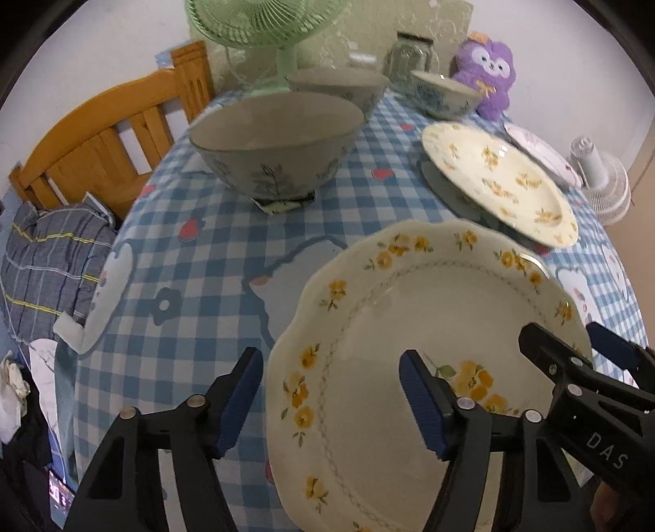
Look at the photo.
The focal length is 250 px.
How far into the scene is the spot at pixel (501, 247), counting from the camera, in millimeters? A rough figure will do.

143

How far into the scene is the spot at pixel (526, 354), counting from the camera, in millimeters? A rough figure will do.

104

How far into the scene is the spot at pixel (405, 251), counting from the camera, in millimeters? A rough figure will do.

144

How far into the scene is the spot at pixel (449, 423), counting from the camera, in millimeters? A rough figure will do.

64

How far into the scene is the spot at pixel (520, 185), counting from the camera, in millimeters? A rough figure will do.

229

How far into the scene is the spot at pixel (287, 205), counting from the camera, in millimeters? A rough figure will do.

195

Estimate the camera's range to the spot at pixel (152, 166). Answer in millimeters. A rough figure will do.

511

